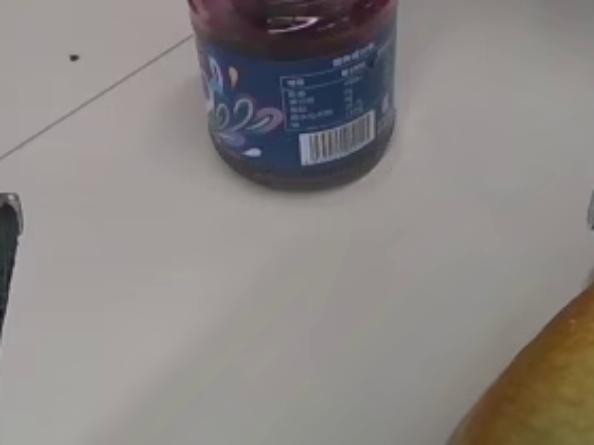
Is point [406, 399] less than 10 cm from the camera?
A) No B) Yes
A) No
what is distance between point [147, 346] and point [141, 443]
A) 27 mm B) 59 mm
A) 27 mm
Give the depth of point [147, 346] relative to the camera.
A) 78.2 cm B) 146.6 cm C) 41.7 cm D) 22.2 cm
D) 22.2 cm
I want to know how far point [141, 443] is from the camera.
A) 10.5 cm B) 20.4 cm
B) 20.4 cm
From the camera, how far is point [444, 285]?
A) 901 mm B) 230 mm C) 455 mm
B) 230 mm
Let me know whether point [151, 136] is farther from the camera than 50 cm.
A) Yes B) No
B) No
